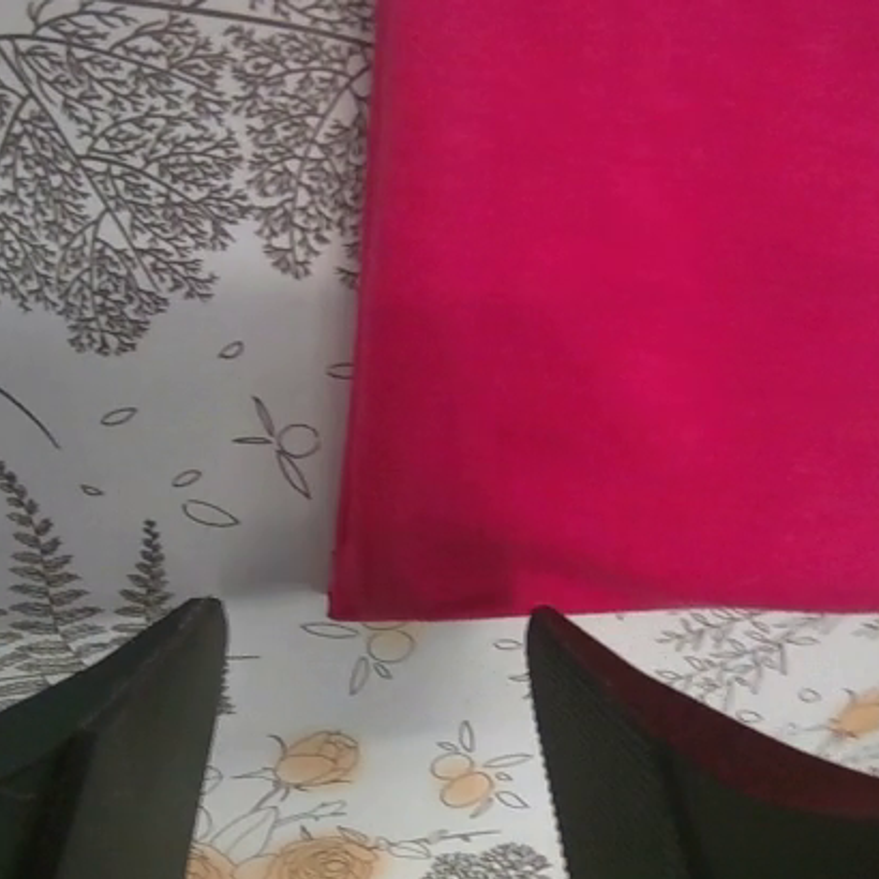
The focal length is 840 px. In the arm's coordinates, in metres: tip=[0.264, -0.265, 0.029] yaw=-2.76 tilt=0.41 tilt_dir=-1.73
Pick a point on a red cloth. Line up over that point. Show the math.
Red cloth: pixel (719, 294)
Spot straight below the gripper: (360, 601)
Offset right in the picture: about 0.057 m
Offset up in the picture: about 0.056 m
Picture right, in the arm's axes = (cos(yaw), sin(yaw)) = (cos(-2.76), sin(-2.76)) = (-0.928, -0.372)
Picture up, in the arm's axes = (-sin(yaw), cos(yaw)) = (0.372, -0.928)
Move = offset right * picture right + offset up * picture up = 0.057 * (-0.928, -0.372) + 0.056 * (0.372, -0.928) = (-0.032, -0.073) m
Goal = tip + move = (0.264, -0.265) + (-0.032, -0.073) = (0.232, -0.338) m
Length of the move = sqrt((-0.032)^2 + (-0.073)^2) = 0.080 m
Lined up already (within 0.02 m)? 0.080 >= 0.02, so no
